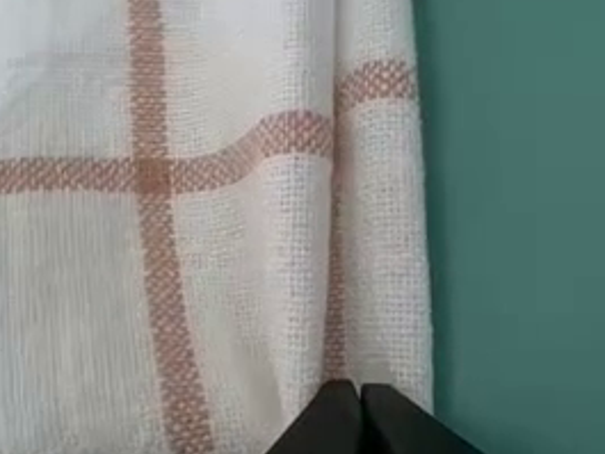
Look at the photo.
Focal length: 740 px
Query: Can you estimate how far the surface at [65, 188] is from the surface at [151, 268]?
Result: 2.2 centimeters
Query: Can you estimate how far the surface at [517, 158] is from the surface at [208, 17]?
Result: 6.1 centimeters
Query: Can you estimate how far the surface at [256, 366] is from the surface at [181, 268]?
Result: 2.1 centimeters
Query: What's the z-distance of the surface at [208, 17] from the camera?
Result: 13.5 centimeters
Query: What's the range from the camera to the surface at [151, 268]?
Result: 12.3 centimeters
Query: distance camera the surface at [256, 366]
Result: 11.4 centimeters
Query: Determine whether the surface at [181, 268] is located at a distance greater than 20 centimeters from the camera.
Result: no
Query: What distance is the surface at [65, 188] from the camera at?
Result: 12.9 centimeters
